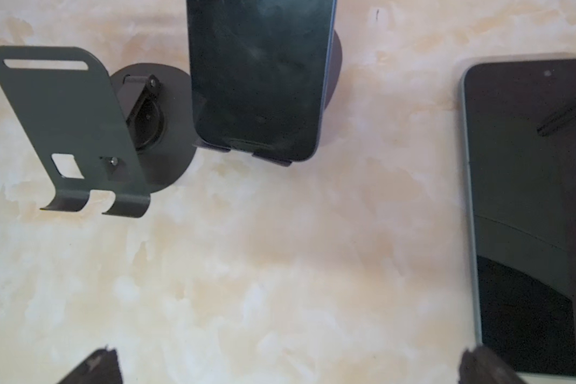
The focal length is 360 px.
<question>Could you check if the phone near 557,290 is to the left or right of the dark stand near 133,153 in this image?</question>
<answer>right</answer>
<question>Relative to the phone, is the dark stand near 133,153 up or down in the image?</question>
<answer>up</answer>
